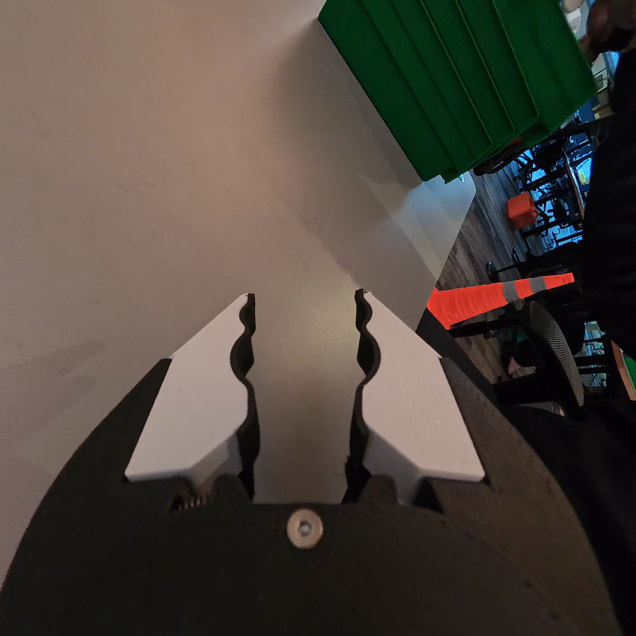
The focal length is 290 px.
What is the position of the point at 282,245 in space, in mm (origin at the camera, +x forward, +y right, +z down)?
(246, -31, -60)

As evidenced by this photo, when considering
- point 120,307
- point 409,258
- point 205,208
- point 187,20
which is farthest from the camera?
point 409,258

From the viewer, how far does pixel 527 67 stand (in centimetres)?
35.2

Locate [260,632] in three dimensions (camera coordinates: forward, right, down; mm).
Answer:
(38, -8, 42)

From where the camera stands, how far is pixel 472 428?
0.234 ft

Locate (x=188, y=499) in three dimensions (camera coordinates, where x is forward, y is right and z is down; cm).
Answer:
(6.1, -2.8, 3.9)

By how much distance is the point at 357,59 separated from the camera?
16.26 inches

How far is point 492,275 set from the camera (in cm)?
307.5

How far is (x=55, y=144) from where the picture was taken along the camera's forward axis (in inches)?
5.95

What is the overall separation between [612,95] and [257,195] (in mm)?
423

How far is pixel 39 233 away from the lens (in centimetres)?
13.7

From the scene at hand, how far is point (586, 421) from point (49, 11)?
58.1 centimetres

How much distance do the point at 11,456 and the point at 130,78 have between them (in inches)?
8.91

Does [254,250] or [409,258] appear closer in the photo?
[254,250]

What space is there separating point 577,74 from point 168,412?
51.5 centimetres

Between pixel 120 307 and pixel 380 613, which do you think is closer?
pixel 380 613

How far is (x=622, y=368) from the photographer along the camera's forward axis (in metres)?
1.903

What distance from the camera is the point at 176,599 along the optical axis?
1.57 inches

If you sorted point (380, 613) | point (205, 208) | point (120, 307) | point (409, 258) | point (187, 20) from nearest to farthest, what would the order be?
point (380, 613) < point (120, 307) < point (205, 208) < point (187, 20) < point (409, 258)

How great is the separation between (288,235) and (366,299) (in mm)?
150

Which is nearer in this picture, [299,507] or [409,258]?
[299,507]

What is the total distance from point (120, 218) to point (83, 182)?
0.023 m

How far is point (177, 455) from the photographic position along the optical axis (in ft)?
0.204
